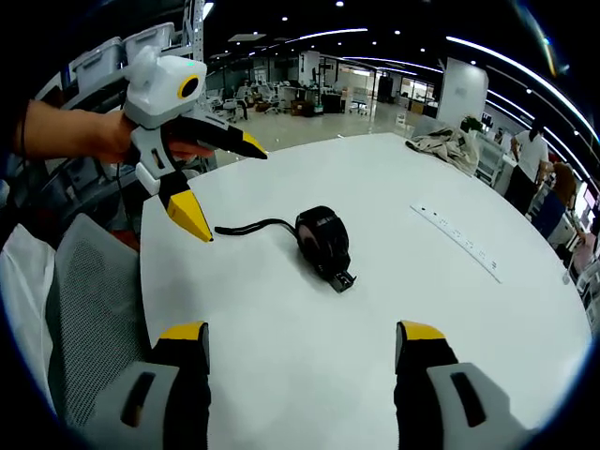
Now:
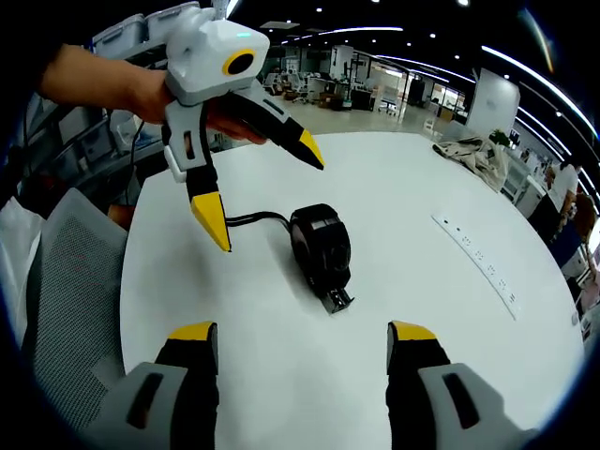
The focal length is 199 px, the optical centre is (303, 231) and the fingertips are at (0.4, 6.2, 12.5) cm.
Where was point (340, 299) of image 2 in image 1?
[345, 279]
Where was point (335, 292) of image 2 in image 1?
[340, 275]
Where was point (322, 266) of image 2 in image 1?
[329, 254]
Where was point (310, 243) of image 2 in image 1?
[317, 236]
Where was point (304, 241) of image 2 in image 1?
[311, 236]
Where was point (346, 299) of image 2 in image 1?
[350, 278]
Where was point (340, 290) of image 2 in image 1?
[344, 272]
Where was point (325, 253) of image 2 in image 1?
[330, 243]
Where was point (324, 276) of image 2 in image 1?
[331, 262]
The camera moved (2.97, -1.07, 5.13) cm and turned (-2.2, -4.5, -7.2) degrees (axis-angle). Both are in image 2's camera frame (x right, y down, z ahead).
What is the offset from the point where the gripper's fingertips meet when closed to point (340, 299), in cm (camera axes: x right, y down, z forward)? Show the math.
In image 1: (345, 279)
Lens distortion: too large to triangulate
Depth by eye ~ 20.8 cm
Right of the camera ~ 4.1 cm
Down from the camera ~ 7.5 cm
Offset = (right, down, depth) - fingertips = (4.1, 7.5, 20.8) - (0.4, 6.2, 12.5) = (3.7, 1.3, 8.3) cm
Between the fingers? no
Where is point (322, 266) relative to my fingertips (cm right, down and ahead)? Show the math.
In image 1: (329, 254)
Lens distortion: small
Corrected for the turn = (329, 254) rotated by (2.2, 4.5, 7.2) degrees = (342, 251)
Shift in x = 342 - 322 = 20 px
Pixels from centre = 342 - 303 = 39 px
Depth = (focal length * move right - pixels from centre * move ahead) / shift = (199 * 2.97 - 39 * 5.13) / 20 = (591.03 - 200.07) / 20 = 390.96 / 20 = 19.5 cm
Right of the camera = (x - centre x) * depth / focal length = (322 - 303) * 19.5 / 199 = 1.9 cm
Down from the camera = (y - centre y) * depth / focal length = (266 - 231) * 19.5 / 199 = 3.4 cm
Offset = (right, down, depth) - fingertips = (1.9, 3.4, 19.5) - (0.4, 6.2, 12.5) = (1.5, -2.8, 7.0) cm
Between the fingers? no
